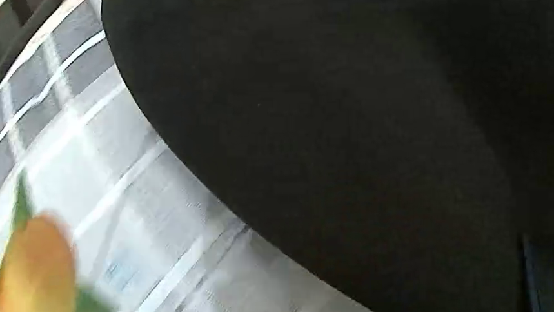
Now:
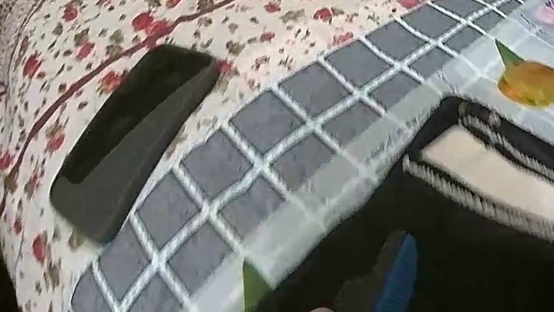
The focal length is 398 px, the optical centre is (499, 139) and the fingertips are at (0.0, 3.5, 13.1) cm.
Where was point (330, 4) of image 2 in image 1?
out of view
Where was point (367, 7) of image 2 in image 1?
out of view
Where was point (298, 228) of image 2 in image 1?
[63, 141]
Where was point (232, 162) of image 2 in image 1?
[40, 74]
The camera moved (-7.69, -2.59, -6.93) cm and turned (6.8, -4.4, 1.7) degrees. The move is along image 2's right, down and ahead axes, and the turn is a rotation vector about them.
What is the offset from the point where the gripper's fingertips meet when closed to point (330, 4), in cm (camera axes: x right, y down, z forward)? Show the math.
In image 1: out of view, so can't triangulate
Estimated depth ≈ 28.6 cm
Right of the camera ≈ -13.6 cm
Down from the camera ≈ -10.8 cm
Offset = (right, down, depth) − fingertips = (-13.6, -10.8, 28.6) − (0.0, 3.5, 13.1) = (-13.6, -14.3, 15.5) cm
If I closed now, would that point be between the fingertips? no
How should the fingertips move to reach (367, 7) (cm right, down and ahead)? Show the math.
In image 1: out of view, so can't triangulate
Estimated depth ≈ 29.7 cm
Right of the camera ≈ -10.6 cm
Down from the camera ≈ -10.7 cm
Offset = (right, down, depth) − fingertips = (-10.6, -10.7, 29.7) − (0.0, 3.5, 13.1) = (-10.6, -14.2, 16.6) cm
If I closed now, would that point be between the fingertips? no
